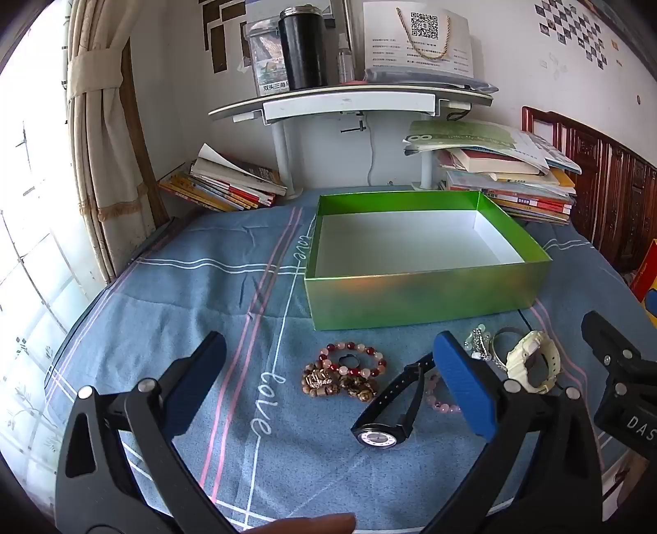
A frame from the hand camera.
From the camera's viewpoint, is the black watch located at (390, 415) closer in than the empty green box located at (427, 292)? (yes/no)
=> yes
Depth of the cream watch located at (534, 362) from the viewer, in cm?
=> roughly 17.8 cm
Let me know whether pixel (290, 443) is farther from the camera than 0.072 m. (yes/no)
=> yes
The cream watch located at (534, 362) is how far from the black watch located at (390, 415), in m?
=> roughly 0.160 m
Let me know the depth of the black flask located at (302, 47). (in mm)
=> roughly 286 mm
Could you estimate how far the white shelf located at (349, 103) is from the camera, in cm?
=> roughly 29.5 cm
